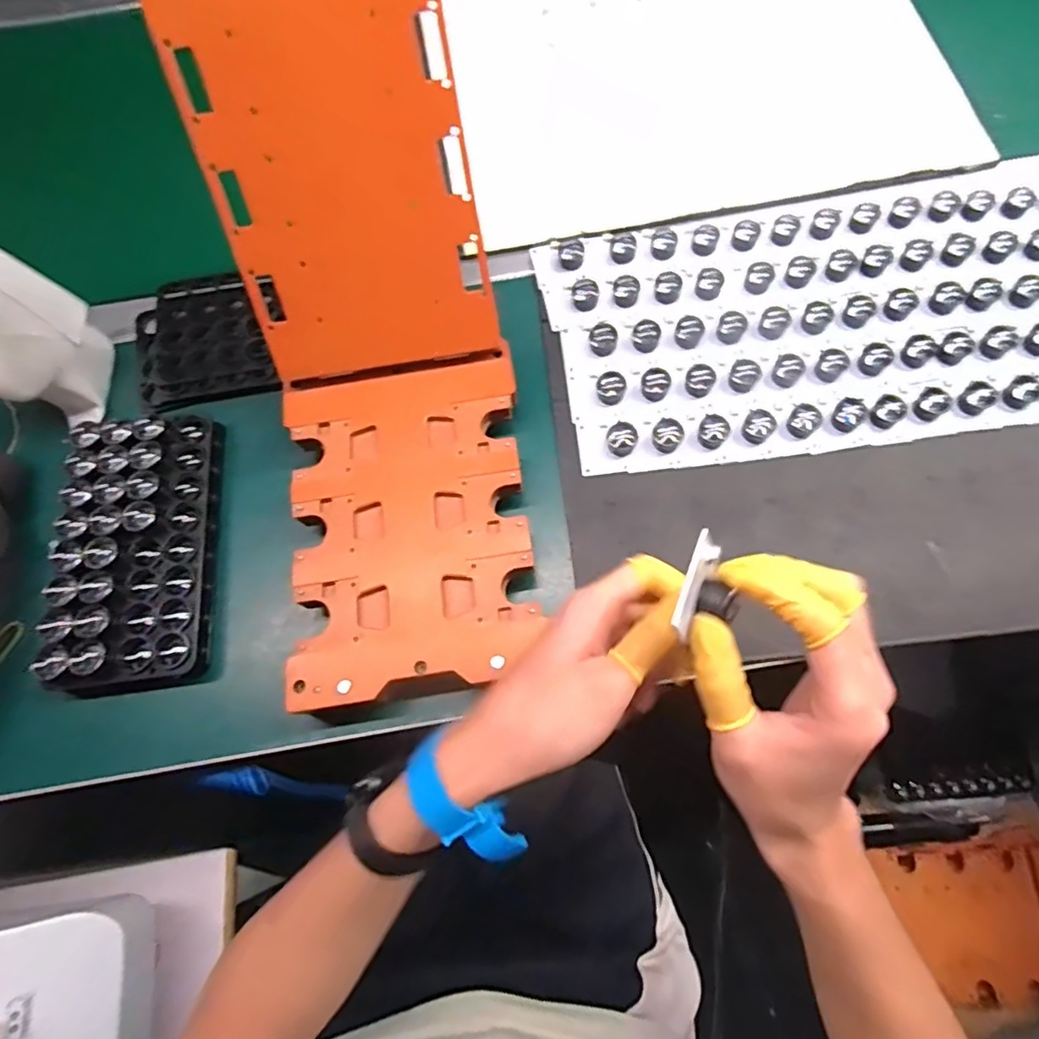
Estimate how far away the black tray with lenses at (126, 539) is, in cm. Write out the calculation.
Edges: (135, 419), (118, 694)
Real span ≈ 19.3 cm
Apparent span = √((135 - 118)² + (694 - 419)²) = 276 px
Focal length ≈ 600 px
Depth = focal length · real span / apparent span = 600 · 19.3 / 276 = 42.0 cm
